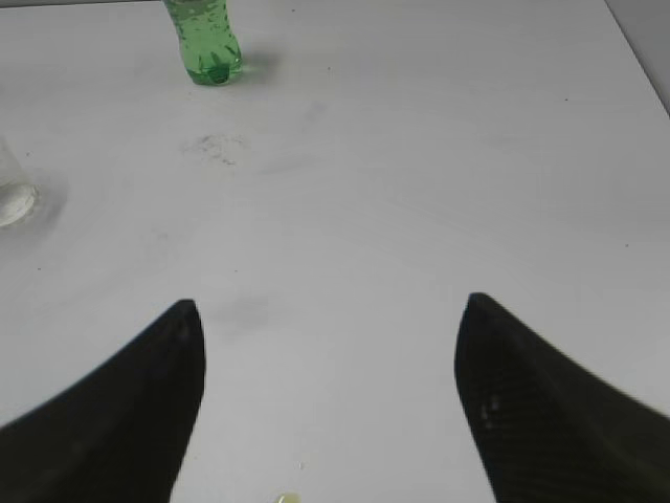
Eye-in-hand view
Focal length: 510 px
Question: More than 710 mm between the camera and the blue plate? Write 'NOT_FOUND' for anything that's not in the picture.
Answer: NOT_FOUND

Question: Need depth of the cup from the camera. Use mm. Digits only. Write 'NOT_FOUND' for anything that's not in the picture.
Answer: 450

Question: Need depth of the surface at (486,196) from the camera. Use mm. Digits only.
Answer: 433

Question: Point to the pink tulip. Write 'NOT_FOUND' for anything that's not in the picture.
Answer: NOT_FOUND

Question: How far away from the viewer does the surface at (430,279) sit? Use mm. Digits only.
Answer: 388

